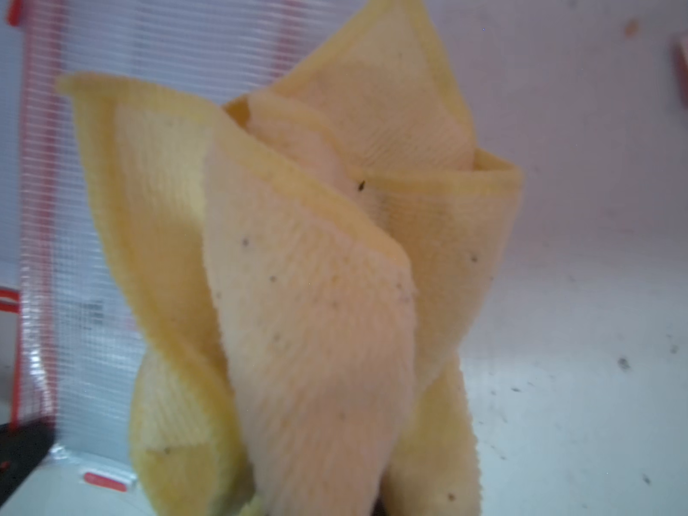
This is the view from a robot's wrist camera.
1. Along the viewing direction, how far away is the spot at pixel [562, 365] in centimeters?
About 14.0cm
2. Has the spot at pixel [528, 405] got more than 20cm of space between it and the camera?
Nope
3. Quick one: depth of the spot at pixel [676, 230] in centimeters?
About 13.3cm
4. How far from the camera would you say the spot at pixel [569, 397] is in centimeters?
About 14.1cm
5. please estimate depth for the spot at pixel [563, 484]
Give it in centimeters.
About 14.5cm
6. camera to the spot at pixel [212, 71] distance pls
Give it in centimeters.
About 12.9cm
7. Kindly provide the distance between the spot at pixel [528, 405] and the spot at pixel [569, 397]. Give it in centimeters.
About 1.9cm
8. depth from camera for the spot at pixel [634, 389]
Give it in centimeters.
About 14.0cm
